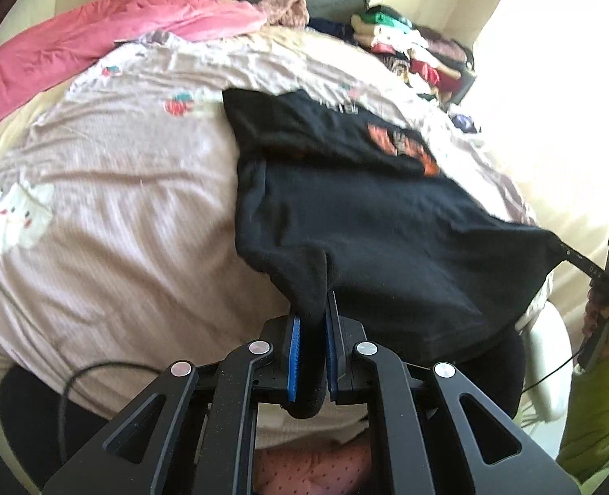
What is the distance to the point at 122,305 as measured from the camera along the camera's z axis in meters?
0.148

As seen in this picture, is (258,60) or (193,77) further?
(258,60)

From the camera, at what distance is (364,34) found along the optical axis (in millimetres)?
1329

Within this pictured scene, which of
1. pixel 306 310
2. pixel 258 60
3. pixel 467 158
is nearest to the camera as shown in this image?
pixel 306 310

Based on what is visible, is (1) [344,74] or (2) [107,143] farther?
(1) [344,74]

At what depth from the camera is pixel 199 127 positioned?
0.277 metres

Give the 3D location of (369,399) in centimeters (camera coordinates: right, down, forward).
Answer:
(1.9, 4.6, 6.4)

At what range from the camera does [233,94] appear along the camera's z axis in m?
0.303

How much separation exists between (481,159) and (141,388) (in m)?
0.866

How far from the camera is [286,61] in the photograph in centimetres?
51.8

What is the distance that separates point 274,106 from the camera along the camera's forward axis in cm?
30.5

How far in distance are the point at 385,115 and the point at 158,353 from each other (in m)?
0.603

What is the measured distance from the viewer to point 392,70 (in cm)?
135.6

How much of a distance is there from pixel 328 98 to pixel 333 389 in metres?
0.534

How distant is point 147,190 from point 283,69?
0.435 metres

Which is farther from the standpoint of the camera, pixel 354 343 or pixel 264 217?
pixel 264 217

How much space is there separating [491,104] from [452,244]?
1945mm

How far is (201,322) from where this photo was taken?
167 mm

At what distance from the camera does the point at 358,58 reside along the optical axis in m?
1.017

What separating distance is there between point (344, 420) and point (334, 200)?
0.771ft

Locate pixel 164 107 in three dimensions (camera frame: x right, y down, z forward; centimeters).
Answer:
(-20.5, -20.1, 28.3)

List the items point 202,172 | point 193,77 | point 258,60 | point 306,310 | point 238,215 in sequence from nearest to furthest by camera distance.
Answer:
point 306,310
point 238,215
point 202,172
point 193,77
point 258,60

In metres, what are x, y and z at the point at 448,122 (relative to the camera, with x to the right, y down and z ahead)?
(0.521, -0.448, 0.722)
